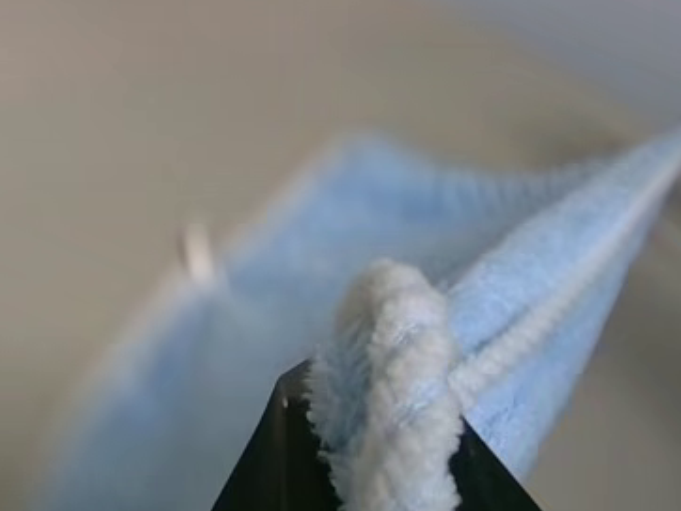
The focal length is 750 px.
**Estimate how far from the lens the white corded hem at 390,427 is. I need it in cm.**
Estimated at 6.4 centimetres.

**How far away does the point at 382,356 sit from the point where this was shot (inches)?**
The depth is 2.8 inches.

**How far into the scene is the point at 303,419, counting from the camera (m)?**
Depth: 0.070 metres.

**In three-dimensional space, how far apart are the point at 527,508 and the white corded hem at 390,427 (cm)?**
I'd say 1.4 centimetres.

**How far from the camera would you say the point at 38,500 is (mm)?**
Maybe 205 millimetres.

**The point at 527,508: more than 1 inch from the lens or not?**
yes

